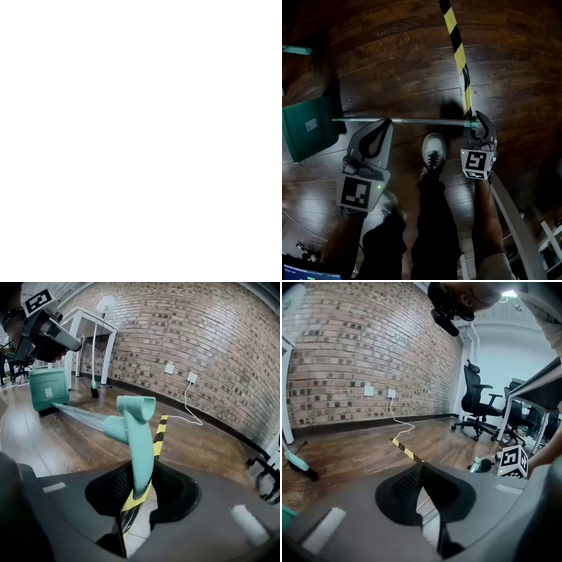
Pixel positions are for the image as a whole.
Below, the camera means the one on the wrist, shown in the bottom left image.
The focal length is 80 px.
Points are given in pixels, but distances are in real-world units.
The distance of the spot at (93, 444) from the spot at (185, 402) is about 35.4 inches.
Out of the spot at (185, 402) and the spot at (116, 414), the one further from the camera is the spot at (185, 402).
The distance between the lens and the spot at (215, 422) is 29.5 inches.
Given the spot at (182, 361) and the spot at (121, 359), the farther one from the lens is the spot at (121, 359).
Looking through the camera, the spot at (190, 401) is about 30.9 inches away.
From the spot at (215, 422) to the spot at (190, 401) it is 15.9 inches.
The spot at (121, 359) and the spot at (182, 361) are 27.8 inches apart.
The distance between the lens and the spot at (93, 444) is 10.3 inches.
